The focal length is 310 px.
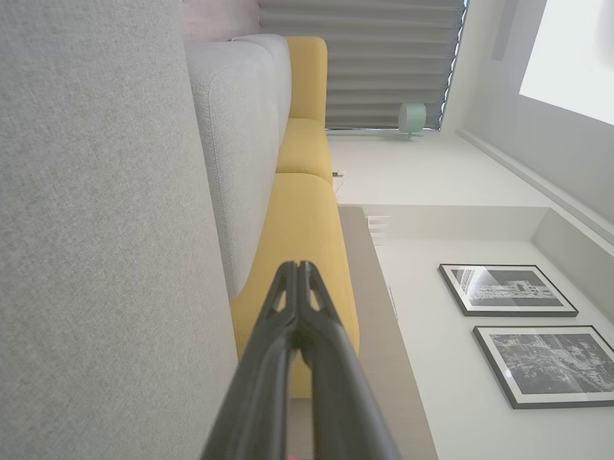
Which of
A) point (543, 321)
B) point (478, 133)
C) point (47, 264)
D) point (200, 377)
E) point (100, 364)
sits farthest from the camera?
point (478, 133)

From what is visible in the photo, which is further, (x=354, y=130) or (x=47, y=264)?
(x=354, y=130)

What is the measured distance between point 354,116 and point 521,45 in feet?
5.54

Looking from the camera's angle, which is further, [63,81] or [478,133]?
[478,133]

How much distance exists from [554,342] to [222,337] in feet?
5.69

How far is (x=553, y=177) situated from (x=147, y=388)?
9.931ft

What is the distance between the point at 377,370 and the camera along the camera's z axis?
3.413 feet

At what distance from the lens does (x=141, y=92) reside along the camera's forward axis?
0.778 ft

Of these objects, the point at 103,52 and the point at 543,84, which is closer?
the point at 103,52

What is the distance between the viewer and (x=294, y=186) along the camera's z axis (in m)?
1.60

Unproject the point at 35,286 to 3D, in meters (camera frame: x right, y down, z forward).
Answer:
(-0.130, 0.027, 0.141)

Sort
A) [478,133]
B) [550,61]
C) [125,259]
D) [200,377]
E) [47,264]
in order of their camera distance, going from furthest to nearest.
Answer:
1. [478,133]
2. [550,61]
3. [200,377]
4. [125,259]
5. [47,264]

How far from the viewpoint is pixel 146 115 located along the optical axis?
0.798 ft

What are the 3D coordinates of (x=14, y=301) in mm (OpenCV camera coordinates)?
(-131, 32, 130)

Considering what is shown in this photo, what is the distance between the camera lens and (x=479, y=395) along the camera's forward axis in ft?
4.18

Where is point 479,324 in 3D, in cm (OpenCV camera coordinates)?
(89.2, 49.3, 161.3)

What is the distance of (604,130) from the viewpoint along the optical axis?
2.04 meters

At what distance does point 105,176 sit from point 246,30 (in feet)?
9.33

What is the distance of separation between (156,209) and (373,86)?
3.82 meters

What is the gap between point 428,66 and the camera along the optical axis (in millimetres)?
3507

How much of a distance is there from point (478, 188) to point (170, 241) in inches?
101.73

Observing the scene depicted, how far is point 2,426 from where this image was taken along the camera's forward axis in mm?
123

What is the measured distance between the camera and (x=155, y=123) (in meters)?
0.26
